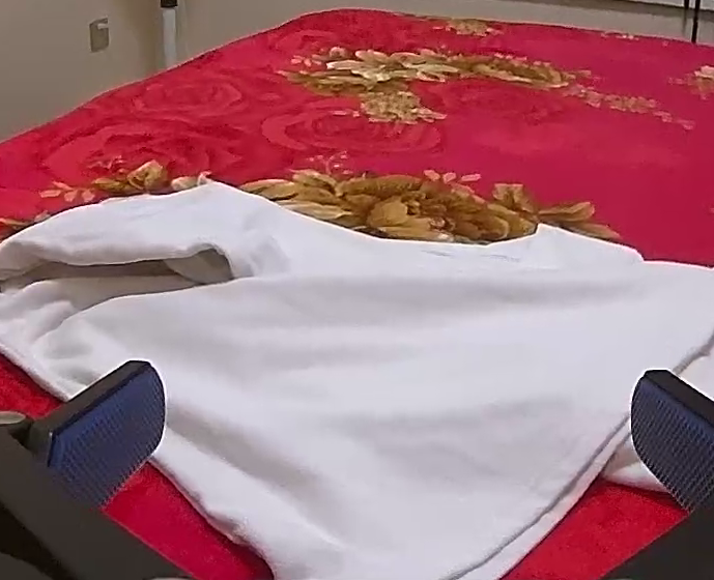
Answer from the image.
[INFO] measured depth of the white garment @ [367, 358]: 0.44 m
[INFO] distance camera to the spot at pixel [95, 80]: 2.14 m
[INFO] lens-to-spot at pixel [368, 339] distance: 0.46 m
[INFO] the spot at pixel [446, 203] distance from viewpoint: 0.69 m
[INFO] depth at the spot at pixel [531, 444]: 0.36 m
[INFO] less depth (the spot at pixel [603, 186] vs the spot at pixel [147, 231]): the spot at pixel [147, 231]
[INFO] the spot at pixel [349, 165] depth value: 0.79 m
